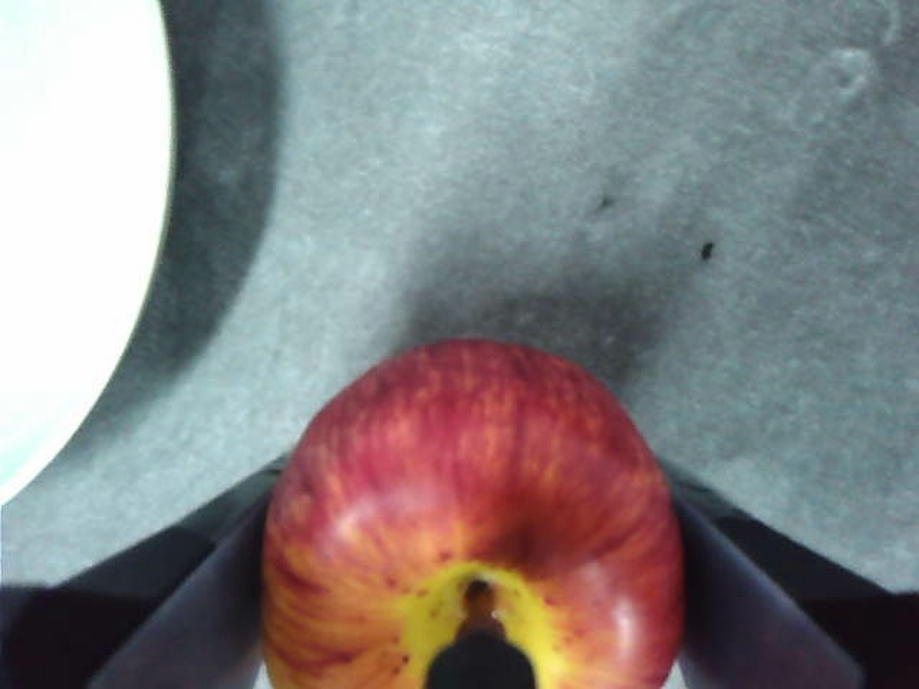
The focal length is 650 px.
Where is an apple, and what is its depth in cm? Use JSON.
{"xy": [474, 488], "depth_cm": 8.5}
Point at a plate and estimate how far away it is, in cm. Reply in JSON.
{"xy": [84, 65], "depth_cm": 14.3}
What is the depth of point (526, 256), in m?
0.146
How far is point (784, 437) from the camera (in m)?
0.145
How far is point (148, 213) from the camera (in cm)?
13.0
